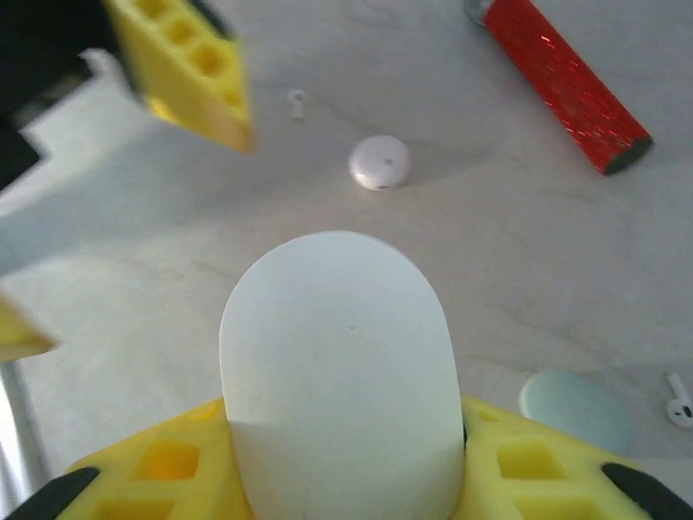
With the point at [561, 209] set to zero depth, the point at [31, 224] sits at 9 cm.
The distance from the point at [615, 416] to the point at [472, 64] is 32 cm.
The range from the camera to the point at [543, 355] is 29 cm.
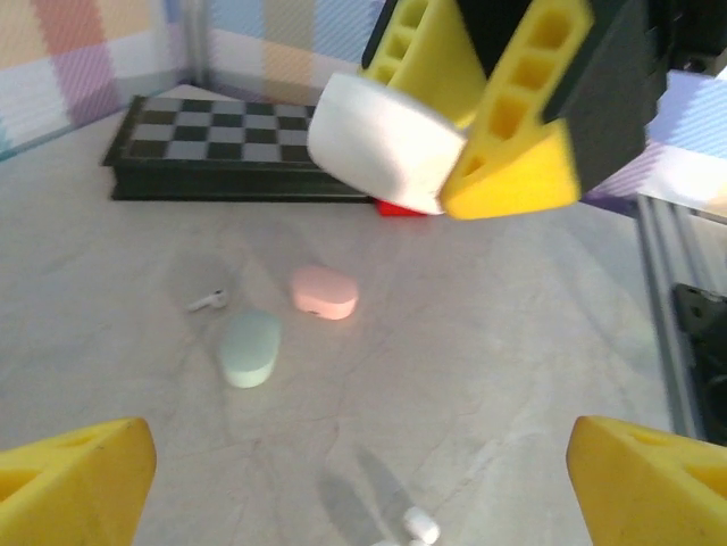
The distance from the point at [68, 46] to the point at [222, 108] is 20 cm.
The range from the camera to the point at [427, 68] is 15 cm.
